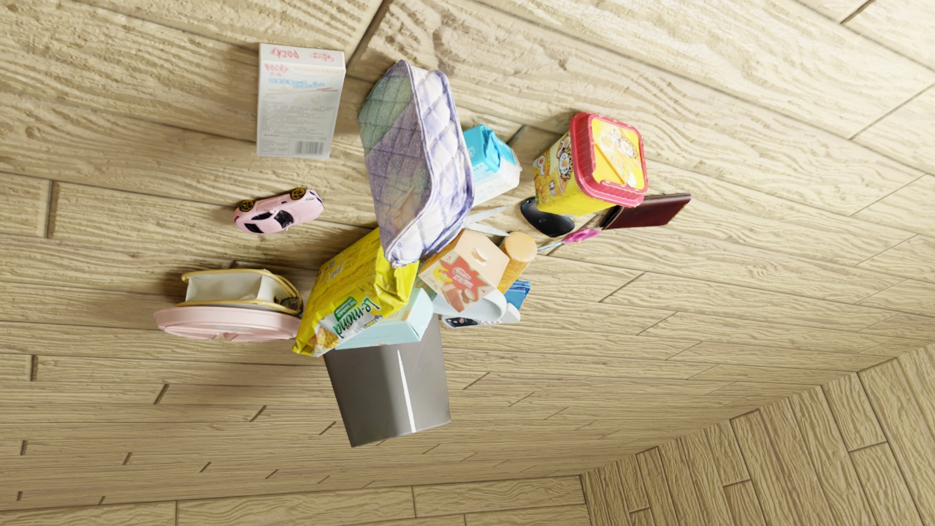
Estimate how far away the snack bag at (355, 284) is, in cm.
101.1
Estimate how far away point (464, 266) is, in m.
1.01
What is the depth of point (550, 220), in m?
1.04
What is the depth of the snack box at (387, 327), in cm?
108.2
